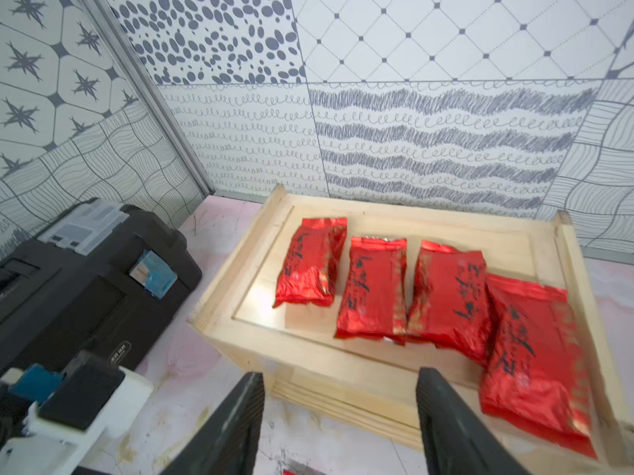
- Could you estimate how far the spot at [129, 441] is from the camera (cm)? Answer in a sentence.
- In camera coordinates, the spot at [129, 441] has a depth of 41.1 cm.
- Looking at this photo, what's the depth of the spot at [160, 445] (cm)? Answer in a sentence.
- Seen from the camera, the spot at [160, 445] lies at a depth of 40.0 cm.
- Compare the spot at [40, 318] with the spot at [170, 28]: which one is closer to the camera? Answer in a sentence.
- In this photo, of the spot at [40, 318] and the spot at [170, 28], the one closer to the camera is the spot at [40, 318].
- camera-to-spot at [247, 365] minus camera-to-spot at [542, 236] (cm)? Answer in a sentence.
- The difference in camera distance, the spot at [247, 365] minus the spot at [542, 236], is 9.3 cm.
